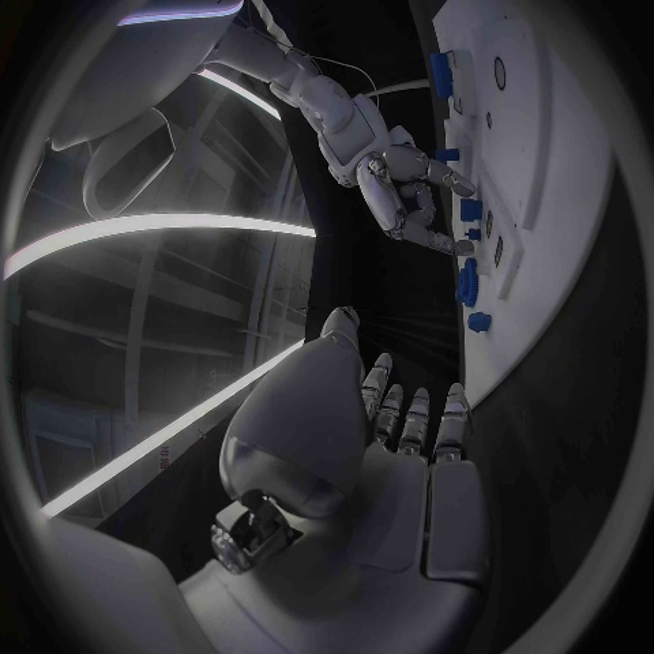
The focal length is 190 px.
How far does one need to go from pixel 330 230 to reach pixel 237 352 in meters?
1.720

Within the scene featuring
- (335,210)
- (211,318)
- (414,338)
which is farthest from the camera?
(211,318)

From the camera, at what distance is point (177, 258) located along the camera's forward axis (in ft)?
5.073

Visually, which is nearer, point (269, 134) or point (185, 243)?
point (185, 243)

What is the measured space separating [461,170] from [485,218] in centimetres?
9.3

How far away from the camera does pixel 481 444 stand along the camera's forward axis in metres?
0.139

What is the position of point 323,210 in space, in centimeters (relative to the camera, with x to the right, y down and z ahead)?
(-5.4, -77.9, 142.9)

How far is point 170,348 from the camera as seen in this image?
5.066ft

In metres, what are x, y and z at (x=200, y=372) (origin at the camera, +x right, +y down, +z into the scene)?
(-1.544, 0.422, 1.903)

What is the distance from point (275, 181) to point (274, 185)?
0.228 feet

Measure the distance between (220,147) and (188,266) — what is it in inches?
53.83

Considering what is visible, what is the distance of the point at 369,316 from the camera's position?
119.0cm

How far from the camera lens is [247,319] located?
2396 mm

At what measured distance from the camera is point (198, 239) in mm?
1719

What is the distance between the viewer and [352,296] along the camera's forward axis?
1.320 m

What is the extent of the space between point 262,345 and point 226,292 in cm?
75.0

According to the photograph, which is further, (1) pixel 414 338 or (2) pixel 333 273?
(2) pixel 333 273

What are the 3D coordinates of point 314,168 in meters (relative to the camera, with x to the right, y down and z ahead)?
(-0.118, -0.939, 1.177)

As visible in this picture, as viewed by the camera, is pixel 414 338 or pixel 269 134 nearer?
pixel 414 338

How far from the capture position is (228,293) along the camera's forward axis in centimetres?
214.0

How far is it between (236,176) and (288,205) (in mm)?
926

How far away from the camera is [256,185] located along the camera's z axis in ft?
8.016

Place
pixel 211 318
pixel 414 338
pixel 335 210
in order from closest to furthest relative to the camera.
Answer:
pixel 414 338
pixel 335 210
pixel 211 318
